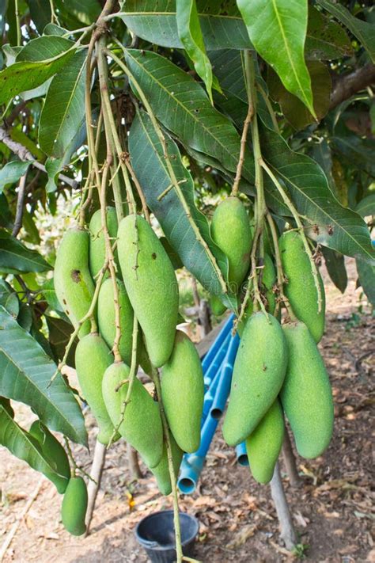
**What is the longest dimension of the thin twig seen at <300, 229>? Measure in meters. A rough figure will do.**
Maybe 0.16 m.

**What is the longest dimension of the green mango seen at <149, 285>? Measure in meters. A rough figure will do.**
Maybe 0.14 m.

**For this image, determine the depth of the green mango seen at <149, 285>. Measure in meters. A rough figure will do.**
Looks like 0.76 m.

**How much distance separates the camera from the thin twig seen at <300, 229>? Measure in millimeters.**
The camera is 812 mm from the thin twig seen at <300, 229>.

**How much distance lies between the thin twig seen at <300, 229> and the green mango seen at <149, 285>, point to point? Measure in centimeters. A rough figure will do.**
Around 16 cm.

